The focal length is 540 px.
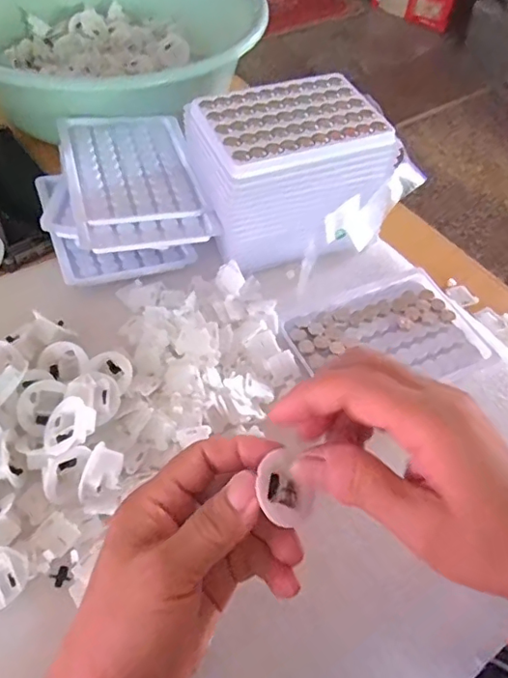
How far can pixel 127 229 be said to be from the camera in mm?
379

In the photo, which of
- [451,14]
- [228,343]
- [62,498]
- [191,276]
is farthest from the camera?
[451,14]

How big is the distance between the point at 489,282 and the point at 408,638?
0.28 meters

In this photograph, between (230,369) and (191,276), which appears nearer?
(230,369)

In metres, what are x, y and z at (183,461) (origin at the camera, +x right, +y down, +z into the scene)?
(-0.033, 0.057, 0.254)

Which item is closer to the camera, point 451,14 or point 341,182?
point 341,182

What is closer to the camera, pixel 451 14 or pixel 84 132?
pixel 84 132

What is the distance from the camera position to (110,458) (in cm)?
29.9

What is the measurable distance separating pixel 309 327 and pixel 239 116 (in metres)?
0.15

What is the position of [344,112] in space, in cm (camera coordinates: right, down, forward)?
(6.4, -16.0, 38.0)

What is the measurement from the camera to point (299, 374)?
35.7cm

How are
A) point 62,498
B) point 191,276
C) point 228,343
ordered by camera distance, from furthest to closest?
1. point 191,276
2. point 228,343
3. point 62,498

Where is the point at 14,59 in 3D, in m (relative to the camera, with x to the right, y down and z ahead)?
(-0.249, -0.290, 0.559)

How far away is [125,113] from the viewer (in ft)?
1.51

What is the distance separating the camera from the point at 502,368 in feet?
1.23

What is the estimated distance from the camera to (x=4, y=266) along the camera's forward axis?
41.6 centimetres

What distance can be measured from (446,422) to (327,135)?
232 mm

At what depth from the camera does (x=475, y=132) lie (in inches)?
74.20

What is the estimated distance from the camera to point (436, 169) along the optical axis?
7.031 ft

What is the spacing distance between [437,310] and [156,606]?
281 millimetres

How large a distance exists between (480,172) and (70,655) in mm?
1934

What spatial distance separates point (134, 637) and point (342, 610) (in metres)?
0.13

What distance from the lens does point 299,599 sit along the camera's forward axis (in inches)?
11.38
